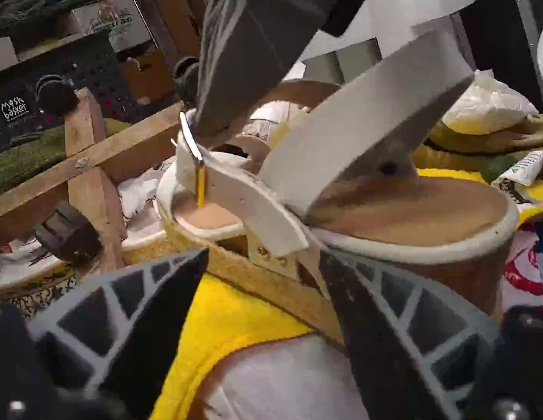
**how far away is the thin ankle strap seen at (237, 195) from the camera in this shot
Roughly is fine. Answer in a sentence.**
Relative to the camera, the thin ankle strap seen at (237, 195) sits at a depth of 5 inches.

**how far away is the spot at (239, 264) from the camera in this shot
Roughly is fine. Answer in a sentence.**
Relative to the camera, the spot at (239, 264) sits at a depth of 7 inches.

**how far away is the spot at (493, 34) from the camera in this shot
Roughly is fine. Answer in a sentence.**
Relative to the camera, the spot at (493, 34) sits at a depth of 37 inches.

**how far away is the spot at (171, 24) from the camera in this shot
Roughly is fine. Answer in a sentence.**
Relative to the camera, the spot at (171, 24) sits at a depth of 101 inches.

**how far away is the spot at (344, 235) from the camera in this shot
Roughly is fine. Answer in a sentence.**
Relative to the camera, the spot at (344, 235) sits at a depth of 5 inches.

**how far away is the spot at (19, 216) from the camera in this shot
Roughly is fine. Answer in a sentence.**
Relative to the camera, the spot at (19, 216) sits at a depth of 15 inches.

